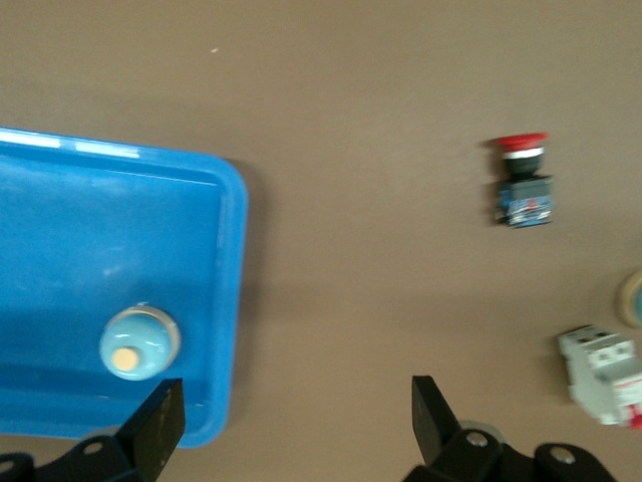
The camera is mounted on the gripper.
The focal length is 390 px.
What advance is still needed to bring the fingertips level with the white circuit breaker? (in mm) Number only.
165

